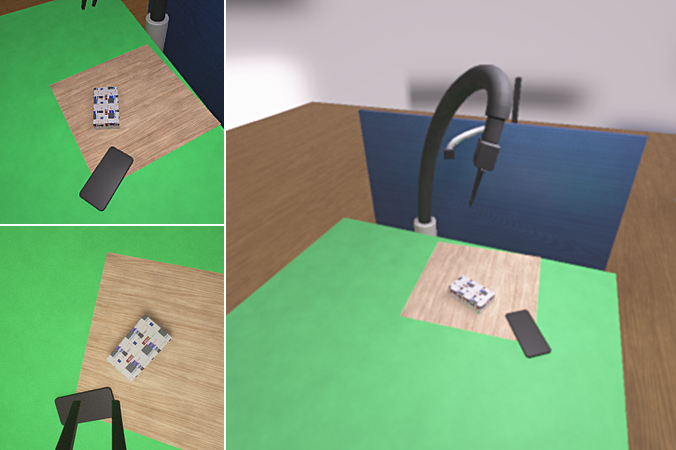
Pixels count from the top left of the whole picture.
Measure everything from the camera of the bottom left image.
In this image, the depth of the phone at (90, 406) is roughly nineteen inches.
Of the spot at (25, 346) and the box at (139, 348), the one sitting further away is the spot at (25, 346).
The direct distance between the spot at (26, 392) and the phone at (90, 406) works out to seven inches.
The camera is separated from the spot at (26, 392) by twenty inches.
